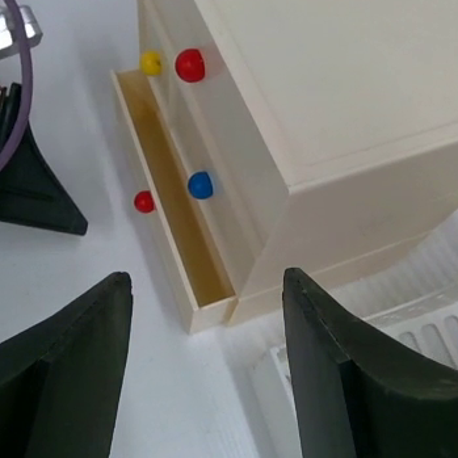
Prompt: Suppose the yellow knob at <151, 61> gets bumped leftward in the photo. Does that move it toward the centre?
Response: no

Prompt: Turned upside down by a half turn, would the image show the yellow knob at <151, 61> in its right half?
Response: yes

